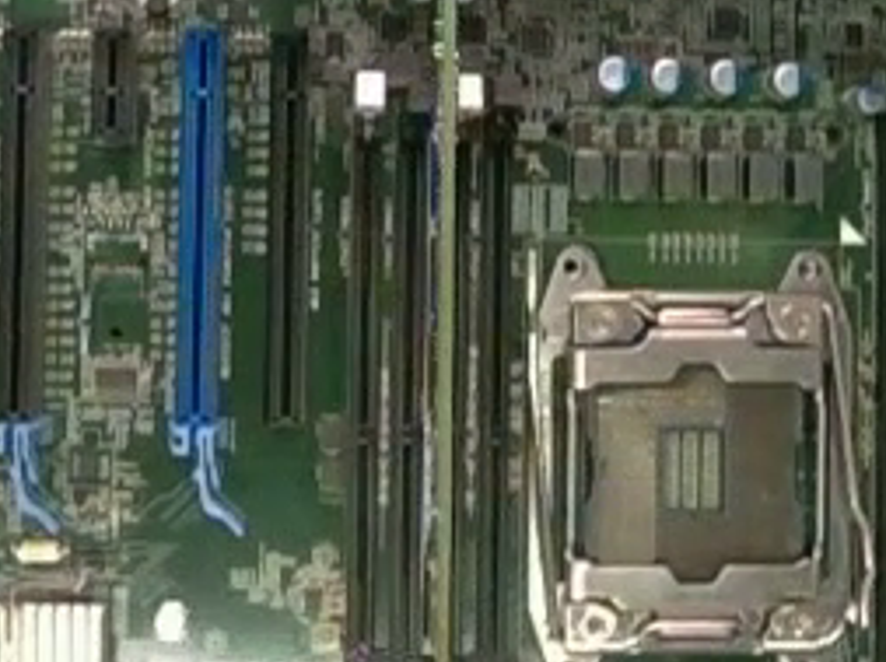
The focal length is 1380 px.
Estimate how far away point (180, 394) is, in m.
0.314
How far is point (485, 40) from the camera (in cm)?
32.8
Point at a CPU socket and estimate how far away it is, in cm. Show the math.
Position in the image: (698, 513)
Opposite edges: (698, 292), (698, 653)
Span in pixels = 653 − 292 = 361 px
Physical span ≈ 8.4 cm
Distance from the camera = focal length × physical span ÷ span in pixels = 1380 × 8.4 ÷ 361 = 32.1 cm
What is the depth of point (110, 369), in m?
0.321
